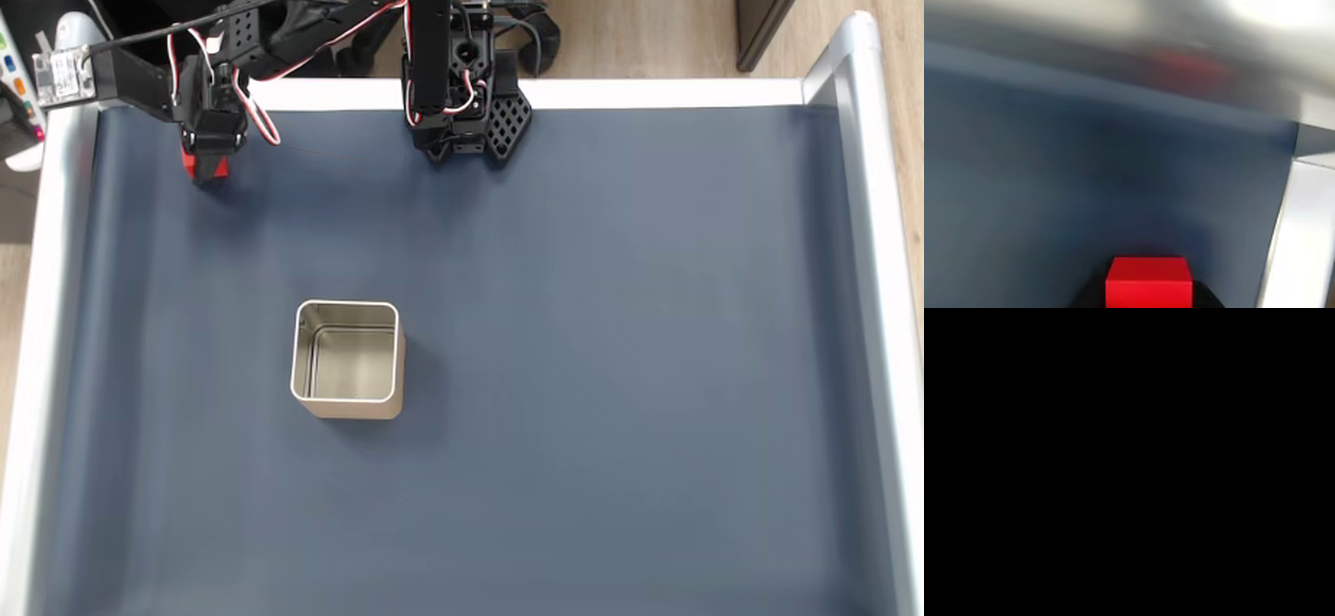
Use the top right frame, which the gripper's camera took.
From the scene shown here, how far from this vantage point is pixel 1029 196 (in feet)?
0.55

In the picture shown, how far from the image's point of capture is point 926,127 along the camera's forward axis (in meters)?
0.17

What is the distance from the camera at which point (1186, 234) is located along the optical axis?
162 mm

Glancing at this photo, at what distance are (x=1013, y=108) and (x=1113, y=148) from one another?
0.159 feet

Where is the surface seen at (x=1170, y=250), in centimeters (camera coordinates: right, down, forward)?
(1.9, 4.6, 16.1)

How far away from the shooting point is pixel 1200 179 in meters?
0.17

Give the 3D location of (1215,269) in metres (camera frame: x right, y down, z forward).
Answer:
(0.040, 0.055, 0.160)

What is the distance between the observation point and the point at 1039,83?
0.17 meters

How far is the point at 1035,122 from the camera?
17.1 cm

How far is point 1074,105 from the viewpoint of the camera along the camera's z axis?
0.17 meters

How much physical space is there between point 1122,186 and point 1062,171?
0.091ft

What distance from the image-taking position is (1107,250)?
0.16 meters

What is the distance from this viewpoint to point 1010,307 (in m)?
0.16

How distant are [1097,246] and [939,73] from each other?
105mm

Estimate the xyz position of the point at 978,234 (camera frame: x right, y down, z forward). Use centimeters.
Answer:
(-6.7, 3.7, 16.4)

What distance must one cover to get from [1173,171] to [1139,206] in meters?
0.02
